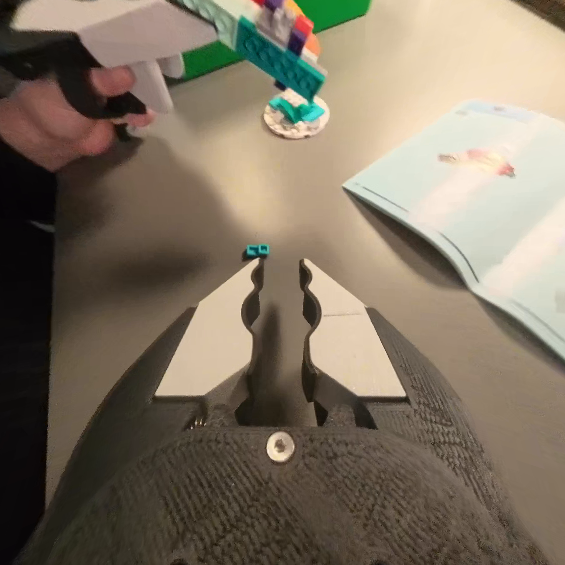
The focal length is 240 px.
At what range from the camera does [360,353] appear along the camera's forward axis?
76 mm

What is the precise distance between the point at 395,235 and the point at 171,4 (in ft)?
0.596

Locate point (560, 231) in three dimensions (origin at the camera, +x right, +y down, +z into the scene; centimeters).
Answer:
(20.1, -3.7, 17.2)

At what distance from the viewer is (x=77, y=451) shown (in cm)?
5.3

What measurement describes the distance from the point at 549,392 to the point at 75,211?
1.176 ft

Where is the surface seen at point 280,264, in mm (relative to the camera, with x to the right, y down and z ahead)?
(-1, -13, 175)

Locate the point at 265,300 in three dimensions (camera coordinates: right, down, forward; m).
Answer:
(-0.012, 0.013, 0.165)

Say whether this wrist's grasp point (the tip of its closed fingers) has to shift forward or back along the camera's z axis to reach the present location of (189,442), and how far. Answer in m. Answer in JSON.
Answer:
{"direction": "back", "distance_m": 0.102}

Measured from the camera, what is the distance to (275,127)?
8.96 inches

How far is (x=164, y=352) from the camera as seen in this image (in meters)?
0.076

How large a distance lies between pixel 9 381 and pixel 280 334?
16.1cm

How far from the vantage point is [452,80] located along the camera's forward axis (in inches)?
9.92

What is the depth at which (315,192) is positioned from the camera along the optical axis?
0.201m

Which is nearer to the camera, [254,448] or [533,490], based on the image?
[254,448]

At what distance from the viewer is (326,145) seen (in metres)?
0.222

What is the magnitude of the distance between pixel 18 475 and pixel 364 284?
0.743 feet

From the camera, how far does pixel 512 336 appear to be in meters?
0.149

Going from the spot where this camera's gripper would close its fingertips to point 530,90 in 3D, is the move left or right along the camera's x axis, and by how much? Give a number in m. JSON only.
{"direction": "right", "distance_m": 0.251}

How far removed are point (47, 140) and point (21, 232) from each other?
0.075 metres

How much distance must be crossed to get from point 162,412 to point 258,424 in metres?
0.091

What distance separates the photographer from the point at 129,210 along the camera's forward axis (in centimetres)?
20.1

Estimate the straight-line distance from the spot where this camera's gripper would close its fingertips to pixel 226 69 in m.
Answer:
0.275

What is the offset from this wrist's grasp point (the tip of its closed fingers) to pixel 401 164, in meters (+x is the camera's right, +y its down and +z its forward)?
(0.102, -0.087, 0.050)

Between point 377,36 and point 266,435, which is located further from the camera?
point 377,36

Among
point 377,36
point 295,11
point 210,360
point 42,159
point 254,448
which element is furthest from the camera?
point 377,36

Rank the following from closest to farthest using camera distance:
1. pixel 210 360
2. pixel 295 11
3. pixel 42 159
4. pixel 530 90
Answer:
pixel 210 360, pixel 295 11, pixel 42 159, pixel 530 90

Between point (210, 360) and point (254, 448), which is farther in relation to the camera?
point (210, 360)
